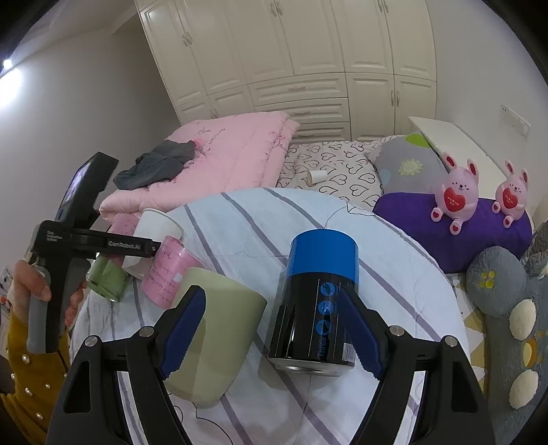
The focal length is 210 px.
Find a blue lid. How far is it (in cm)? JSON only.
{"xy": [326, 251], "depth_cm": 16.3}
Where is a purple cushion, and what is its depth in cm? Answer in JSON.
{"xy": [408, 211], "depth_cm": 42.0}
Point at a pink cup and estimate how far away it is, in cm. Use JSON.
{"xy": [160, 283], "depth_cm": 19.1}
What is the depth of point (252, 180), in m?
0.81
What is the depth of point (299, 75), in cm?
132.5
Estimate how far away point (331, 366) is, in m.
0.11
